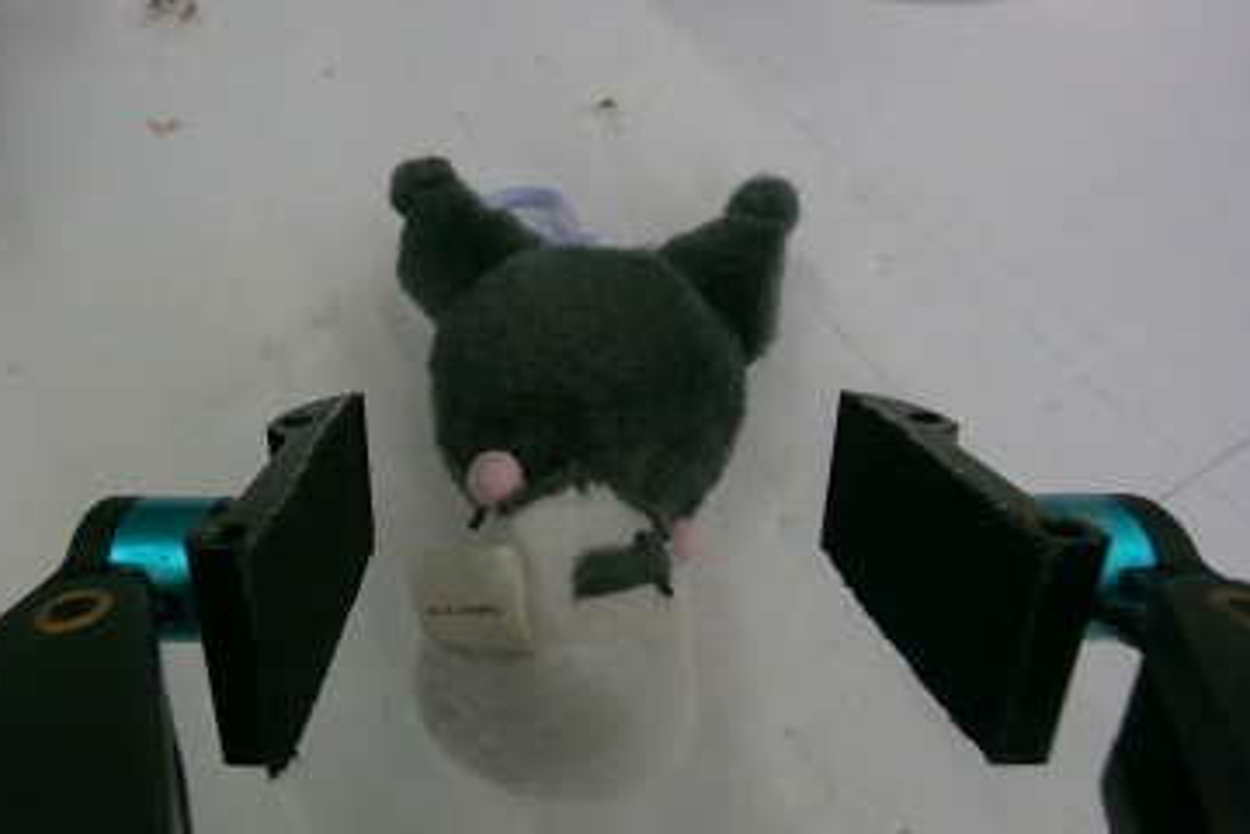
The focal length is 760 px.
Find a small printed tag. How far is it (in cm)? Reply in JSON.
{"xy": [467, 582], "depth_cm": 11.0}
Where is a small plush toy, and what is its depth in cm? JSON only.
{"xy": [598, 342], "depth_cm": 13.0}
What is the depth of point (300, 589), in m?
0.079
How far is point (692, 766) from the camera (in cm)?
15.1
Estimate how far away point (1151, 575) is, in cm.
7.1
